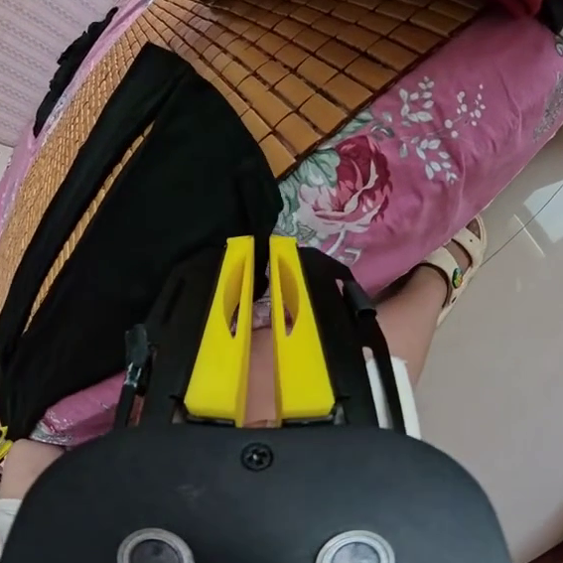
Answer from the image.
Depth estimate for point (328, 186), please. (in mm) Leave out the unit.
195
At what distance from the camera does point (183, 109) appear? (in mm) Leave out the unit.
257
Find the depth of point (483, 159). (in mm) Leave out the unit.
180
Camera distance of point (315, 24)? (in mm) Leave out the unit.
206
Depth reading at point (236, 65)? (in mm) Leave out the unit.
246
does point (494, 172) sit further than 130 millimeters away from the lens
yes
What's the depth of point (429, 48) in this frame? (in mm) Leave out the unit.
151
